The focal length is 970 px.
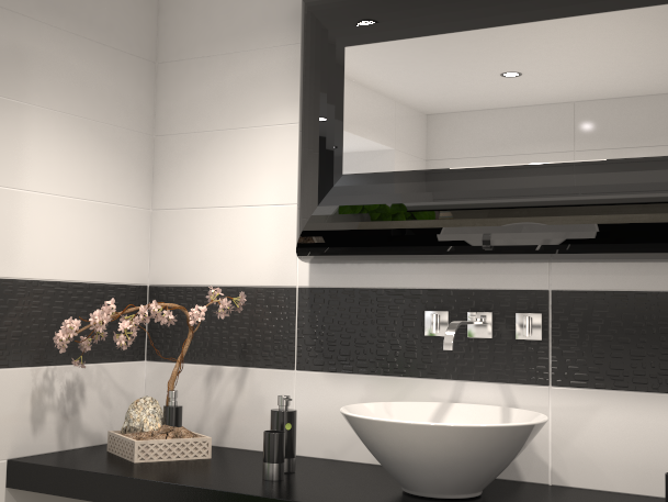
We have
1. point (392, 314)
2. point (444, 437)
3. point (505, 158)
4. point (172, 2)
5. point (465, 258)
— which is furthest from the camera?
point (172, 2)

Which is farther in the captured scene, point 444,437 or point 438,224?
point 438,224

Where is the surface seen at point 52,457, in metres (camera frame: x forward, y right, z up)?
(3.05, -0.89, -0.65)

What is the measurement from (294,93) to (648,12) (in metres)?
1.25

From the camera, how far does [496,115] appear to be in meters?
2.72

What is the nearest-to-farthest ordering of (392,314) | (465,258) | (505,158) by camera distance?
(505,158) < (465,258) < (392,314)

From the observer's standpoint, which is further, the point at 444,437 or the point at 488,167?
the point at 488,167

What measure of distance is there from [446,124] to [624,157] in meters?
0.50

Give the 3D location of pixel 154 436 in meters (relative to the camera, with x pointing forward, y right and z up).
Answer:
(3.09, -0.57, -0.59)

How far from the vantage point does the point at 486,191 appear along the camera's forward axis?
2.73 m

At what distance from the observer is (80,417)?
327cm

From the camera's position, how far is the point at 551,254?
2772mm

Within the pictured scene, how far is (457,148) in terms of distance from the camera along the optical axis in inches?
109

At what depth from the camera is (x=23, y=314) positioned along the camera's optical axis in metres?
3.04

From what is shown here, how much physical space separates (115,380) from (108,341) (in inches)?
5.8

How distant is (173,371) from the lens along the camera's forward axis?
3.22 metres

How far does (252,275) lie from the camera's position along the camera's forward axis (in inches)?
133

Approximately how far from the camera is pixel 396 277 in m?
3.12

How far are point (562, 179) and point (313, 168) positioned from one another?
778mm

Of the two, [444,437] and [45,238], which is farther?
[45,238]

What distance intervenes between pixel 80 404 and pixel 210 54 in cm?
133

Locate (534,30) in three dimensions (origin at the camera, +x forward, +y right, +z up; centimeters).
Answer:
(268, 55, 61)

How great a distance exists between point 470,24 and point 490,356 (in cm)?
98
